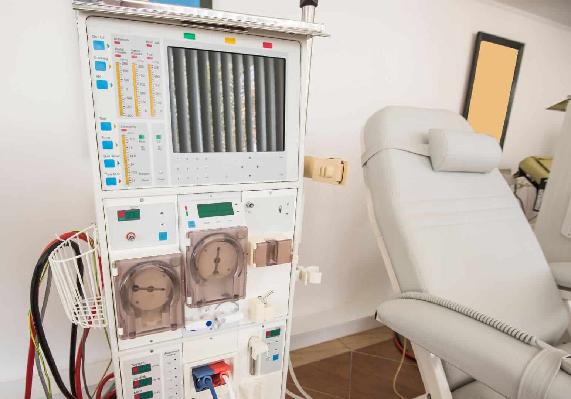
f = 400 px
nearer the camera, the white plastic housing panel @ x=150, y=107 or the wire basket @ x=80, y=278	the white plastic housing panel
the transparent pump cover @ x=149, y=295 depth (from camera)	719 millimeters
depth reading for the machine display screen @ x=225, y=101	745 millimeters
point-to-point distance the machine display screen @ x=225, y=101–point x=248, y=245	284 millimeters
